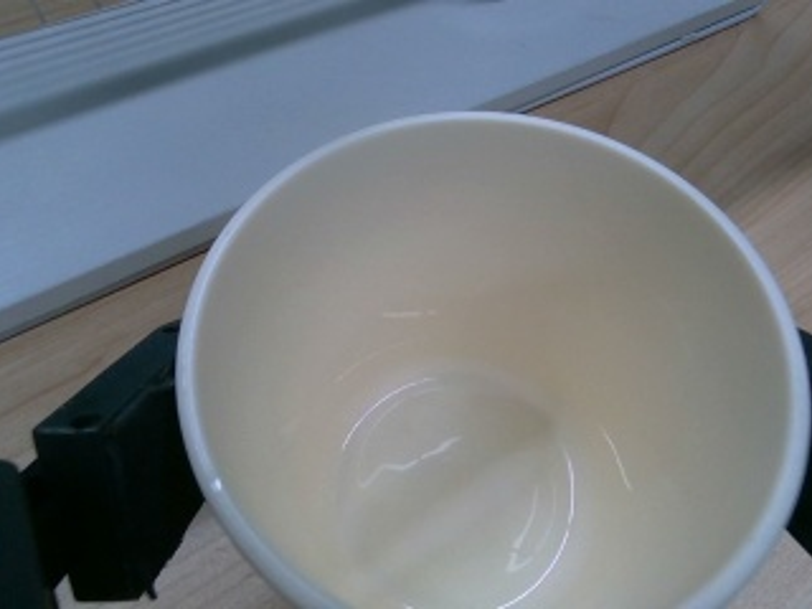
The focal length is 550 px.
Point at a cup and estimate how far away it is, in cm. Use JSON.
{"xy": [485, 356], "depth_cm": 12.0}
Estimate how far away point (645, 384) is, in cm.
9.3
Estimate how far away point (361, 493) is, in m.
0.107
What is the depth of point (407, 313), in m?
0.110
